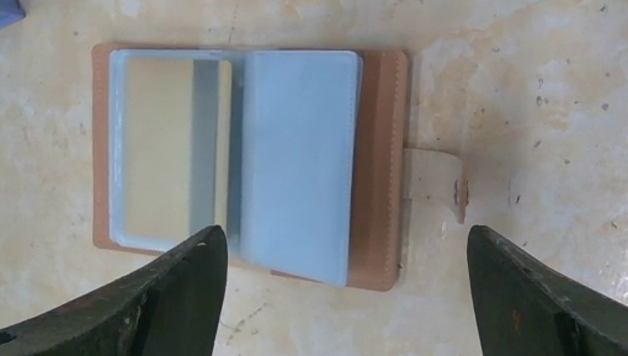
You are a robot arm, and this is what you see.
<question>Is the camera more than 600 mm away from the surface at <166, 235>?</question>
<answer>No</answer>
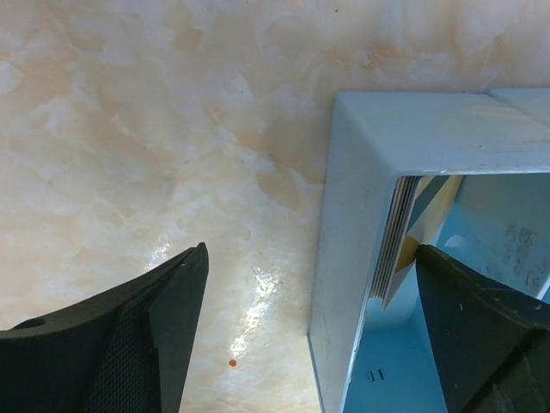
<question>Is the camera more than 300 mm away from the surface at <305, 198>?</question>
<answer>No</answer>
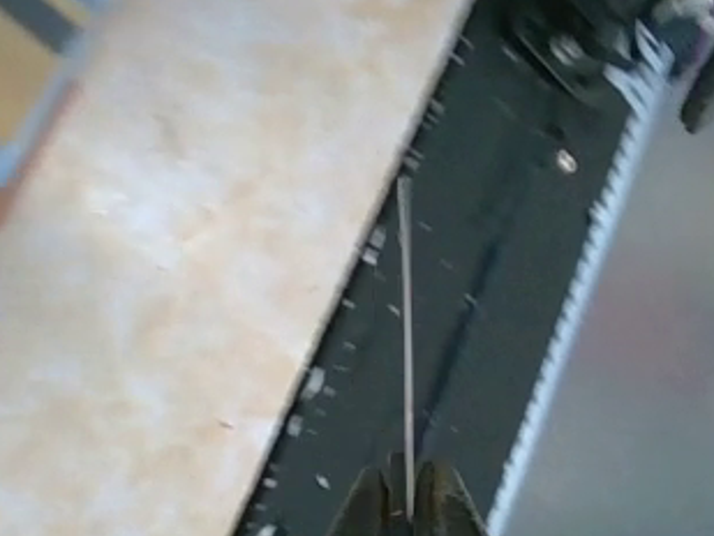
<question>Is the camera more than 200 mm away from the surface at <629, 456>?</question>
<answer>Yes</answer>
